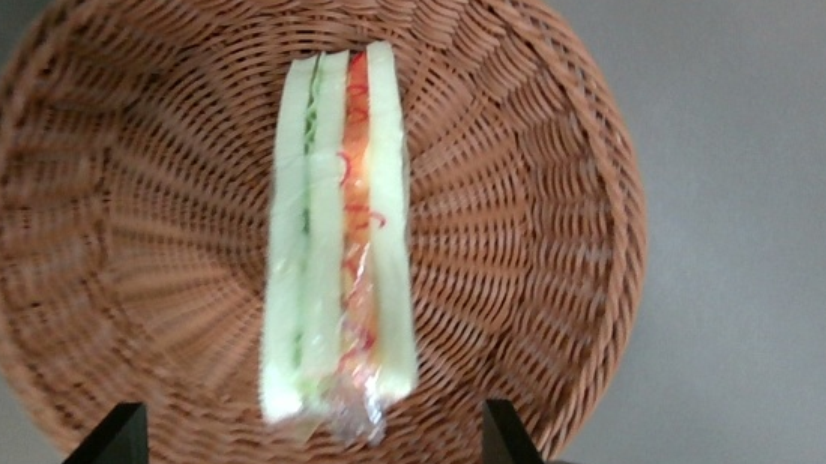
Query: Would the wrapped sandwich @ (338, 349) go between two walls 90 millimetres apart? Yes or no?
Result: Yes.
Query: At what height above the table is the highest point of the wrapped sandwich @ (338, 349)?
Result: 130 millimetres.
